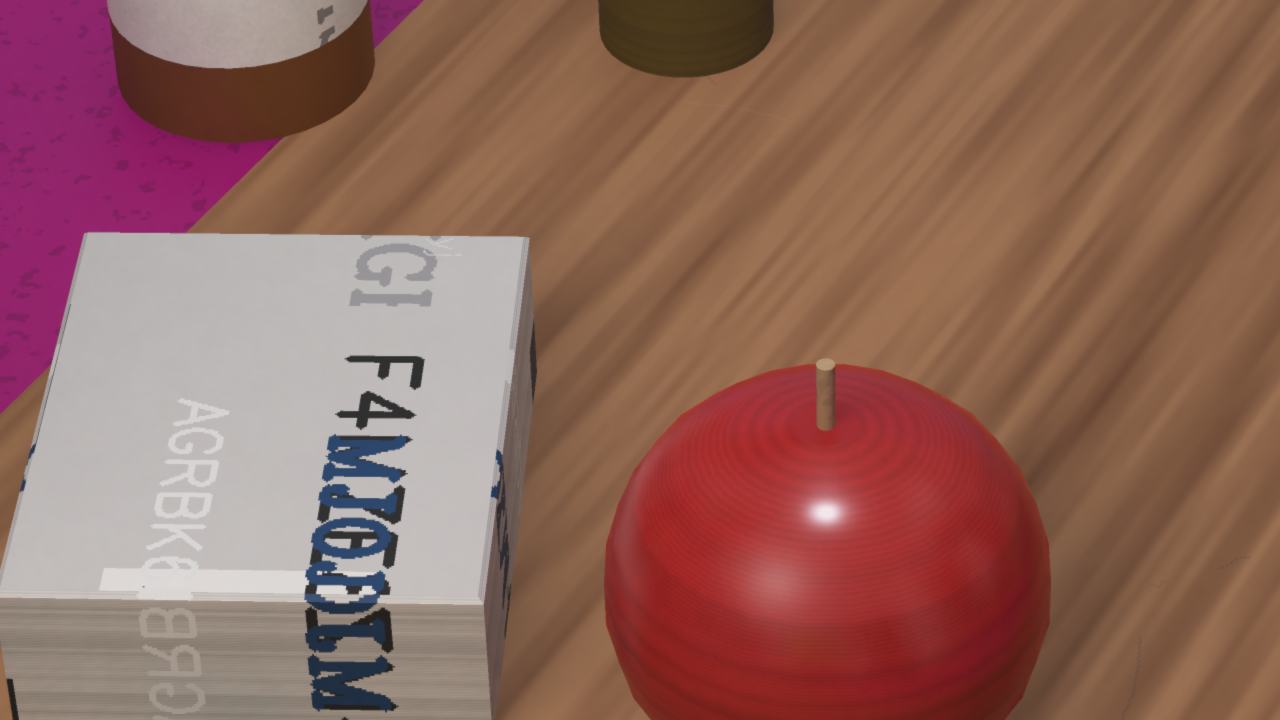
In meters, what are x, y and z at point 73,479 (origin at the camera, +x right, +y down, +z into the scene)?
(-0.080, 0.017, 0.649)

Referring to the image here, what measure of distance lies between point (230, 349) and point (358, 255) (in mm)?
28

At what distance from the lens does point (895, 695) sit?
0.60 metres

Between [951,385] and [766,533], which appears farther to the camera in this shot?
[951,385]

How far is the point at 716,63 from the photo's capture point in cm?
76.8

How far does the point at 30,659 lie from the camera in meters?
0.64

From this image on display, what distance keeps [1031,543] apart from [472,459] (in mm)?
85

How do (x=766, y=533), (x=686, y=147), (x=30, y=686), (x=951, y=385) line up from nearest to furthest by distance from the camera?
(x=766, y=533)
(x=30, y=686)
(x=951, y=385)
(x=686, y=147)

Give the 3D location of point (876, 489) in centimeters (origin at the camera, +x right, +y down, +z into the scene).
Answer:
(3.1, 1.7, 60.1)

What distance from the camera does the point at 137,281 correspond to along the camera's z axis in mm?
684

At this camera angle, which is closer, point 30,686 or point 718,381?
point 30,686

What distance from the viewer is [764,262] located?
2.390ft

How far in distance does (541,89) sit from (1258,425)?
0.468ft

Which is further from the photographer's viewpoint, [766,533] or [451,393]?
[451,393]

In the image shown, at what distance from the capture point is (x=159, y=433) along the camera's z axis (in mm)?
656

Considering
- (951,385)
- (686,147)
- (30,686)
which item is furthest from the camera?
(686,147)

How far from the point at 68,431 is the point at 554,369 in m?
0.09

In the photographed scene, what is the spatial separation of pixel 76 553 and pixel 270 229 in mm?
115

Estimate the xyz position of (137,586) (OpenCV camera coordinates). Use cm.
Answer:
(-6.9, 3.1, 63.1)

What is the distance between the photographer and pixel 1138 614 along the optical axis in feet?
2.17

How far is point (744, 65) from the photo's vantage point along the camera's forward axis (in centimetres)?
77.1

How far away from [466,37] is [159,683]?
0.577 feet

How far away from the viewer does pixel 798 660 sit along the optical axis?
23.51 inches
